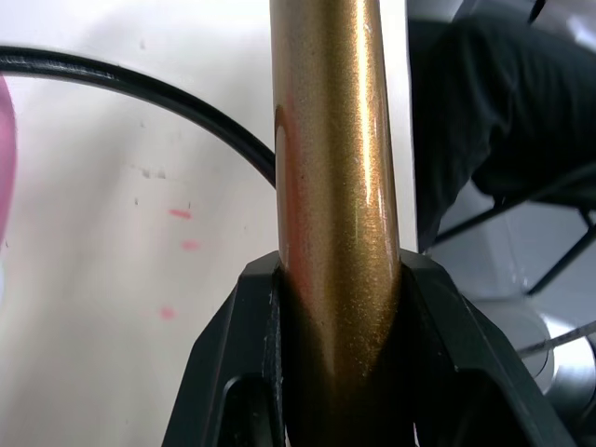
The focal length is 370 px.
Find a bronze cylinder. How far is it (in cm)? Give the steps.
Position in the image: (336, 193)
Edges: (279, 224), (396, 220)
Size in the image = √((396 - 279)² + (224 - 220)²) = 117 px
True size ≈ 2.4 cm
Depth = focal length × true size / size in the image = 370 × 2.4 / 117 = 7.6 cm
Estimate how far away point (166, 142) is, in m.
0.20
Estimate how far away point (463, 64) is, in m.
0.58
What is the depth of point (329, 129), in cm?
7.3
